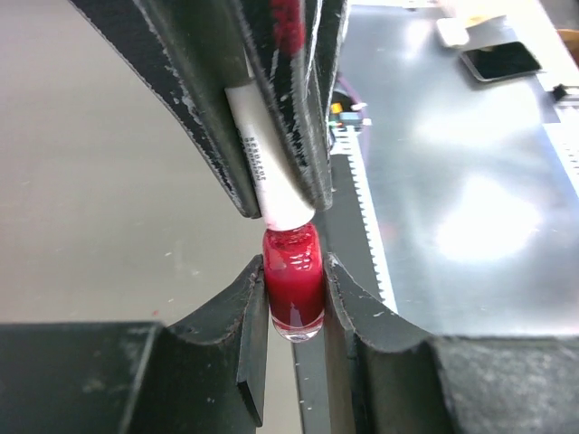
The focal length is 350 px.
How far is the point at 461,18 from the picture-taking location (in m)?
0.638

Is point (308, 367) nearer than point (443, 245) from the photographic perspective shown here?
Yes

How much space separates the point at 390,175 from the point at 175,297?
0.328 m

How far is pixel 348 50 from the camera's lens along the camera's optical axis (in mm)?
597

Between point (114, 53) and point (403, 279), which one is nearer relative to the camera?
point (403, 279)

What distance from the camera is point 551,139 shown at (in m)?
0.581

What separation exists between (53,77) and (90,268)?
293 millimetres

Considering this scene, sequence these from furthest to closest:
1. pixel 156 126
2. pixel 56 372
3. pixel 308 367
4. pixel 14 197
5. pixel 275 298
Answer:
pixel 156 126 → pixel 14 197 → pixel 308 367 → pixel 275 298 → pixel 56 372

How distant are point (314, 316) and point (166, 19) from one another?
9.5cm

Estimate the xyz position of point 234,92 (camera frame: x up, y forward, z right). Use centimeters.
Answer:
(3.2, 8.9, -1.5)

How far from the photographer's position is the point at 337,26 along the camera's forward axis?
0.349ft

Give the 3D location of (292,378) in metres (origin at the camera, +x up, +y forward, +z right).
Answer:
(-0.175, 0.382, -0.002)

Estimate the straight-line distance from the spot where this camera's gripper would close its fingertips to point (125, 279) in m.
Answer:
0.318

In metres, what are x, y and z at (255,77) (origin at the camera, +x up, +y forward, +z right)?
(0.031, 0.077, -0.008)

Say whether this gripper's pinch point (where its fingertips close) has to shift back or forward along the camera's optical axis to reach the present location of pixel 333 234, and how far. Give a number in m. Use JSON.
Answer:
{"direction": "forward", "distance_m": 0.304}

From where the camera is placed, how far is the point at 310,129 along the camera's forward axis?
0.088 meters

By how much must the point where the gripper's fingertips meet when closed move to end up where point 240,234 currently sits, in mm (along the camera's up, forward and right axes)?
(-2, 290, -68)

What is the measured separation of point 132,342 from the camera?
35 millimetres

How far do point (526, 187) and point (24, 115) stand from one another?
720mm

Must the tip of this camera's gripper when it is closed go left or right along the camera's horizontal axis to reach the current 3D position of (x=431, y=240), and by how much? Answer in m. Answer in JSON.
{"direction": "right", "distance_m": 0.183}

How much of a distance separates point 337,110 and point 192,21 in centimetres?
48.7

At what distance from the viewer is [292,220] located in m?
0.106

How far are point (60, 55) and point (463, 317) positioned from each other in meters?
0.663

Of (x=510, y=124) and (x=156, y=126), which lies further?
(x=510, y=124)

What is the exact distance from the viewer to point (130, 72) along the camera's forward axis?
51.6 centimetres

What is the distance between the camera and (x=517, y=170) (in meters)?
0.543

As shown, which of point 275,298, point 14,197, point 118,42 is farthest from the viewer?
point 14,197
